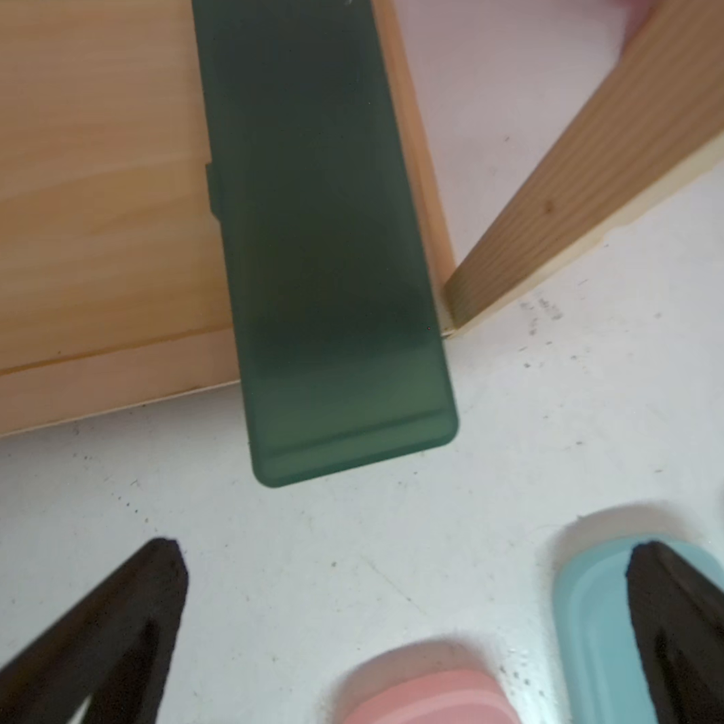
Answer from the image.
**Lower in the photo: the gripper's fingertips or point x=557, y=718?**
point x=557, y=718

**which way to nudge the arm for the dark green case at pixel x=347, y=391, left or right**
left

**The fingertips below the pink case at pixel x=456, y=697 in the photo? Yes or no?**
no

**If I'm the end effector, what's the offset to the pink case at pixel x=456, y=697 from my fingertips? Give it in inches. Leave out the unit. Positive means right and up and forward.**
[0.6, -4.3, 1.1]

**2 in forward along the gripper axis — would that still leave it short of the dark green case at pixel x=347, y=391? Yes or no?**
yes

